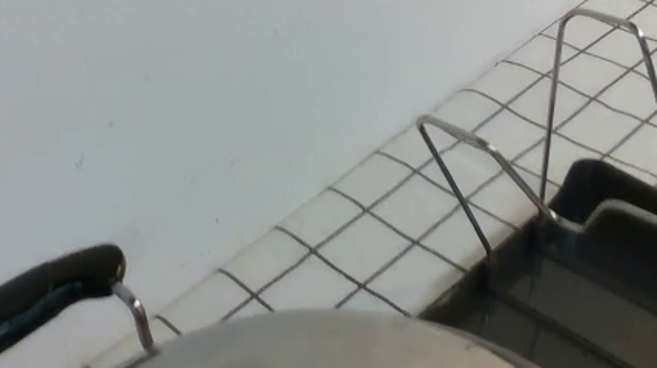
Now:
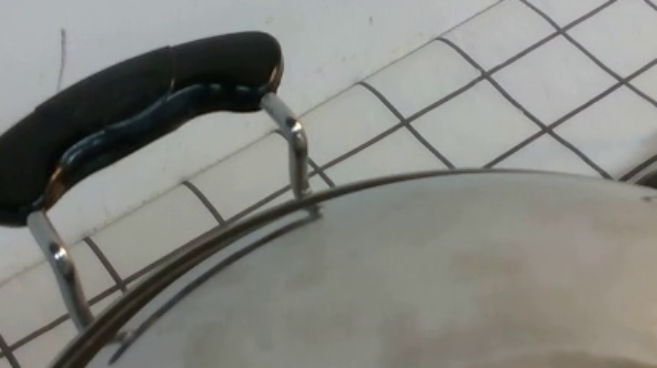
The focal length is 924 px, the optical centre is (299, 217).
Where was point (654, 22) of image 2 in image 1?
[434, 194]
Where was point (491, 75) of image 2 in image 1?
[317, 251]
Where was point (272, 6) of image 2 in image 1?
[136, 224]
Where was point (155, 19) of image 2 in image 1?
[46, 245]
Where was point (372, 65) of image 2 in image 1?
[226, 255]
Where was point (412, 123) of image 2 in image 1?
[259, 295]
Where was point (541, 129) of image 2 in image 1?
[357, 286]
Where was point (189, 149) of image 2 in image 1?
[86, 340]
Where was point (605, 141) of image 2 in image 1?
[405, 289]
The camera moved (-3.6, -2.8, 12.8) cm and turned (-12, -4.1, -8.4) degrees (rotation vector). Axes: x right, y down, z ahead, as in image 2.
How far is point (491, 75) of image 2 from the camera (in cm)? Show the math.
In image 1: (317, 251)
Lens distortion: small
Corrected for the turn = (317, 251) rotated by (12, 4.1, 8.4) degrees = (393, 63)
Shift in x = 393 - 491 = -98 px
Pixels from centre = 393 - 299 = 94 px
Depth = (focal length * move right - pixels from centre * move ahead) / shift = (924 * (-3.6) - 94 * 12.8) / (-98) = (-3326.4 - 1203.2) / (-98) = -4529.6 / (-98) = 46.2 cm
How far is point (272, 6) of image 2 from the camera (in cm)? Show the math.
In image 1: (136, 224)
Lens distortion: small
Corrected for the turn = (136, 224) rotated by (12, 4.1, 8.4) degrees = (216, 10)
Shift in x = 216 - 272 = -56 px
Pixels from centre = 216 - 299 = -83 px
Depth = (focal length * move right - pixels from centre * move ahead) / shift = (924 * (-3.6) - (-83) * 12.8) / (-56) = (-3326.4 - (-1062.4)) / (-56) = -2264 / (-56) = 40.4 cm
